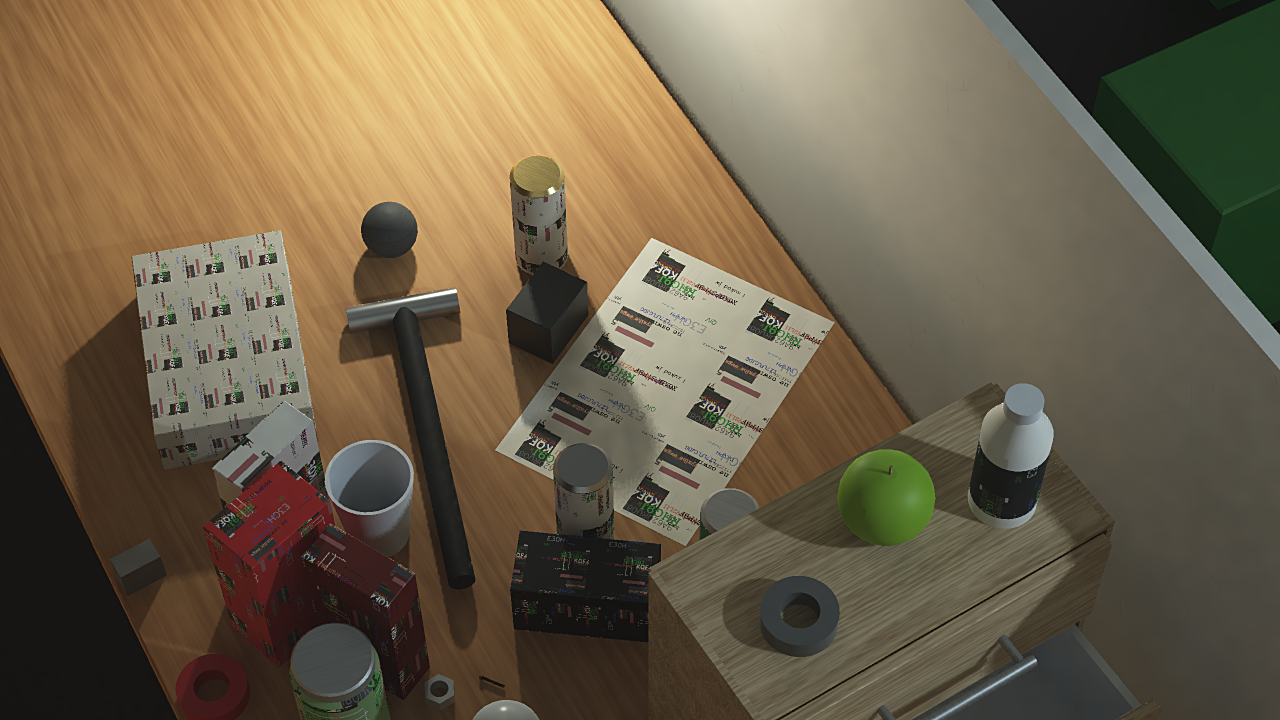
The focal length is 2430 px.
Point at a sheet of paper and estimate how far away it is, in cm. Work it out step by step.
Position in the image: (670, 385)
Edge pixels: (583, 332), (752, 444)
Apparent size = √((752 - 583)² + (444 - 332)²) = 203 px
Actual size ≈ 20.8 cm
Distance = focal length · actual size / apparent size = 2430 · 20.8 / 203 = 249.0 cm
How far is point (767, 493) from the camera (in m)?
2.290
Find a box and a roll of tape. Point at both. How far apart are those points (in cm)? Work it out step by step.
Box: pixel (218, 343), depth ≈ 231.7 cm
Roll of tape: pixel (208, 672), depth ≈ 216.7 cm
Difference across the image ≈ 29.5 cm
Depth difference = 231.7 - 216.7 = 15.0 cm
Distance = √(difference across the image² + depth difference²) = √(29.5² + 15.0²) = 33.1 cm
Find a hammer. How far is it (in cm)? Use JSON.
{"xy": [425, 413], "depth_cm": 231.2}
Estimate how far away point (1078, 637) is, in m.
2.083
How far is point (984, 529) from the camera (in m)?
1.958
